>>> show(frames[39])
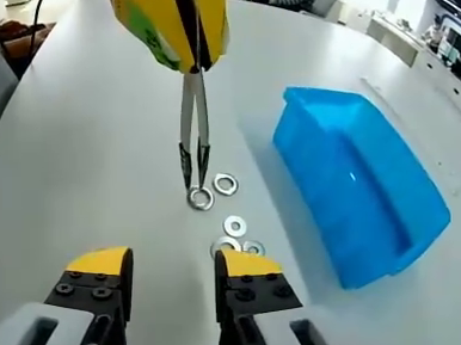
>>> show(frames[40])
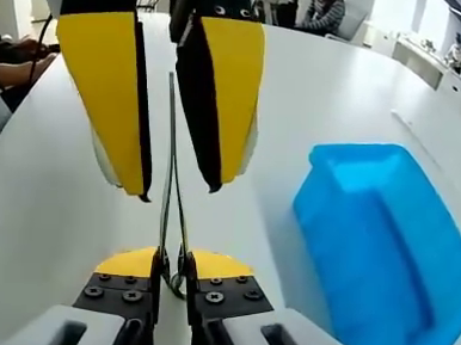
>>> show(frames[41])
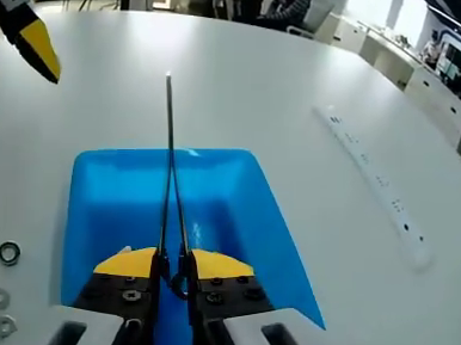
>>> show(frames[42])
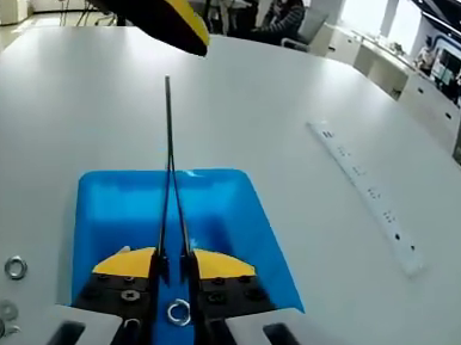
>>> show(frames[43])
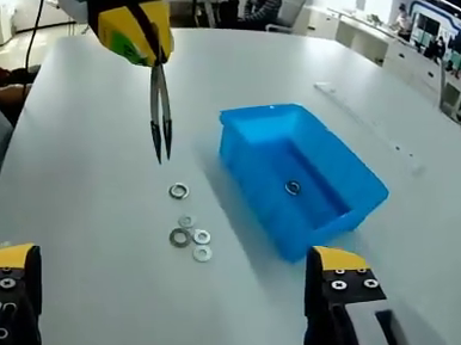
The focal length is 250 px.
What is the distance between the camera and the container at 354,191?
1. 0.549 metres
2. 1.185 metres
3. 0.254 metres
3.
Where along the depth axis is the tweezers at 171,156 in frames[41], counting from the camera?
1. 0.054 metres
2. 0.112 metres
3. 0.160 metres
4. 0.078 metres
3.
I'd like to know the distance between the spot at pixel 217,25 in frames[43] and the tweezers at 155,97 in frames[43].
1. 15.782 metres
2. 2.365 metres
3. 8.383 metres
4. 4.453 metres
2.
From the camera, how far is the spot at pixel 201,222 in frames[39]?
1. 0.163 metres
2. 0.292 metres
1.
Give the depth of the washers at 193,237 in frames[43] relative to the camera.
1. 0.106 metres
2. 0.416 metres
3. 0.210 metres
3.
